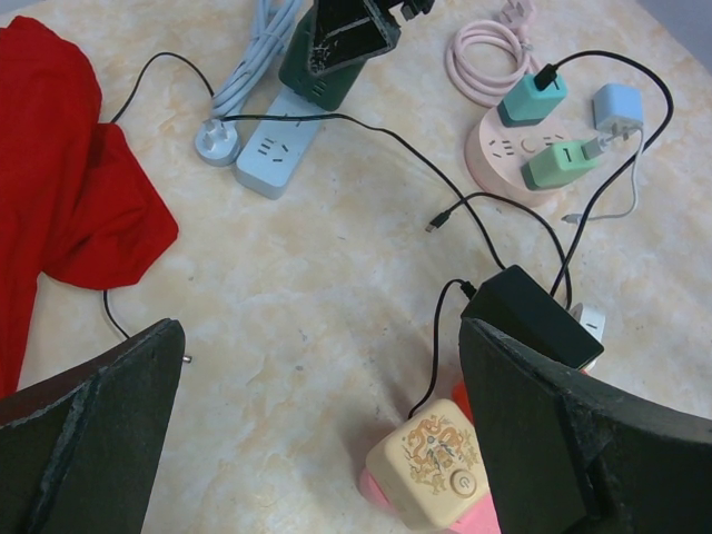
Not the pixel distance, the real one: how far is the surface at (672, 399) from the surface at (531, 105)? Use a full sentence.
A straight line from the surface at (672, 399) to the surface at (531, 105) would be 287 mm long.
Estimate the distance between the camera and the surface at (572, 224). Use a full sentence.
From the lens, the surface at (572, 224) is about 480 mm away.
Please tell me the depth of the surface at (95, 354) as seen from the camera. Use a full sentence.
Along the camera's viewing axis, the surface at (95, 354) is 332 mm out.
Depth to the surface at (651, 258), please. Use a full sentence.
The surface at (651, 258) has a depth from the camera of 489 mm.
